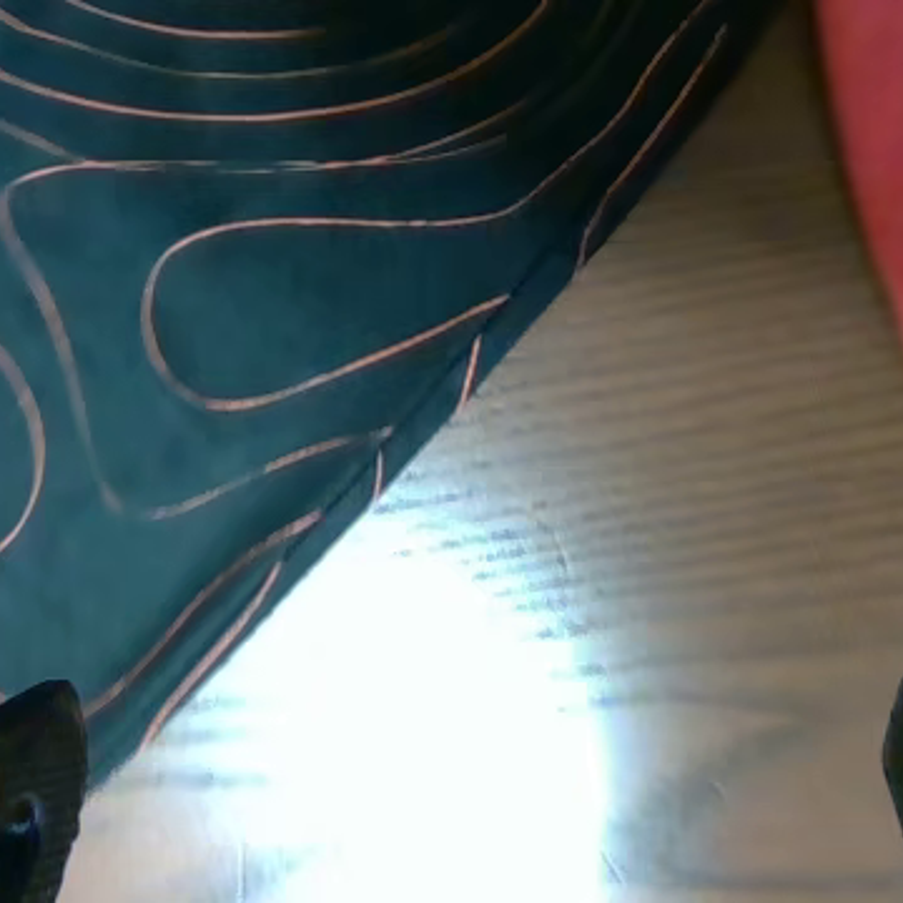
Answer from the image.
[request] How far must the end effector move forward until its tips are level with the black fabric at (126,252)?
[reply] 9.5 cm
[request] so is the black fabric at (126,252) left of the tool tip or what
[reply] yep
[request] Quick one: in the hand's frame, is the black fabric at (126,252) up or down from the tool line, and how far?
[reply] up 3.9 cm
